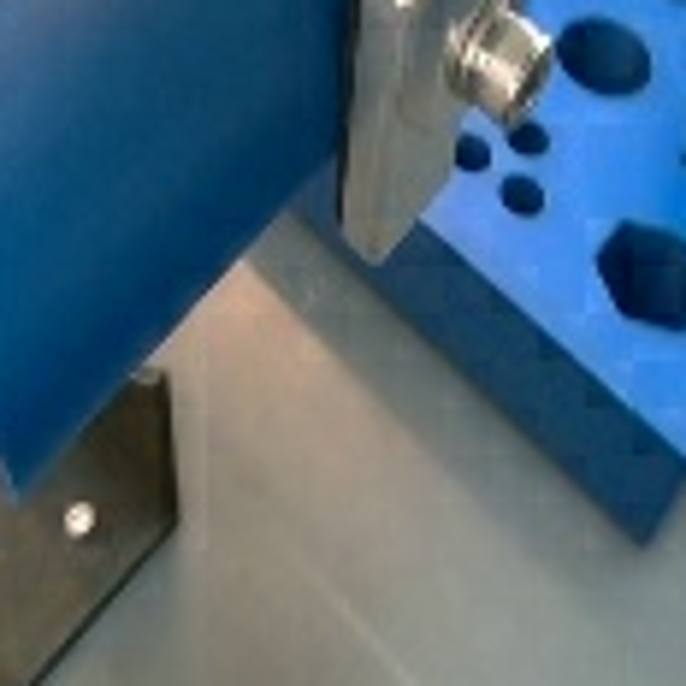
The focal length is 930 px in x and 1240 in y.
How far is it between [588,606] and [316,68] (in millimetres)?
283

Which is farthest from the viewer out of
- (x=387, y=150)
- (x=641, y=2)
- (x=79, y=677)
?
(x=641, y=2)

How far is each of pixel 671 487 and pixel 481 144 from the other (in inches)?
5.08

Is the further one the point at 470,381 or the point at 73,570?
the point at 470,381

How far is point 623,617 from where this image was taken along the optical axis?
360mm

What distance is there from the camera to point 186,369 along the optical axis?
39.5cm

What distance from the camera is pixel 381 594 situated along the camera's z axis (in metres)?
0.356

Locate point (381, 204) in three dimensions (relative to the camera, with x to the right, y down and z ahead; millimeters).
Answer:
(5, -14, 124)

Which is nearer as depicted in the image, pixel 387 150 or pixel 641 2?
pixel 387 150

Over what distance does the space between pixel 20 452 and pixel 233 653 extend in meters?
0.256

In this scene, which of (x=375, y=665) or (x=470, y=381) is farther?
(x=470, y=381)

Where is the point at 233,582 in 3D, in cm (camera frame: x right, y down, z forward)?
(-4.2, 6.8, 35.2)

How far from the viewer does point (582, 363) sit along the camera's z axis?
35.0 centimetres

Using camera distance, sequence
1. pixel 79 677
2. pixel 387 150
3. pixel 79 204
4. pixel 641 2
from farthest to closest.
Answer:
pixel 641 2 → pixel 79 677 → pixel 387 150 → pixel 79 204

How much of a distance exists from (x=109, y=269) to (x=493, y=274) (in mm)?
280

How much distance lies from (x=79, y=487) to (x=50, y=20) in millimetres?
277

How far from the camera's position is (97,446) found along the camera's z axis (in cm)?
36.3

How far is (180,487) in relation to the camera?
36.8 centimetres

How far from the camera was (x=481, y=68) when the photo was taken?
0.361ft

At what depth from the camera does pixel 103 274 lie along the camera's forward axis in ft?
0.318

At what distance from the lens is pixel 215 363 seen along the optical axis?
1.301ft

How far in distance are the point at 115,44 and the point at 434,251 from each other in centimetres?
28.9

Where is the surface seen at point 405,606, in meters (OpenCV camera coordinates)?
(0.022, 0.073, 0.354)
